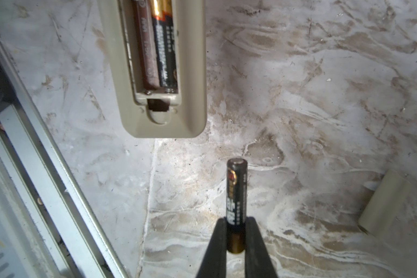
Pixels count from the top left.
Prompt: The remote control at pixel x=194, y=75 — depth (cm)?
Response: 9.5 cm.

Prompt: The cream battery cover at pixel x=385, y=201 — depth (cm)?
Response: 16.0 cm.

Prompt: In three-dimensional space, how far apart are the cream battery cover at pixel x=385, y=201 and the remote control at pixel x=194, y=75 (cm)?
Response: 18.8 cm.

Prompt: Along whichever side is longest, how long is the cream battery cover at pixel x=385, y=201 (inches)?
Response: 2.3 in.

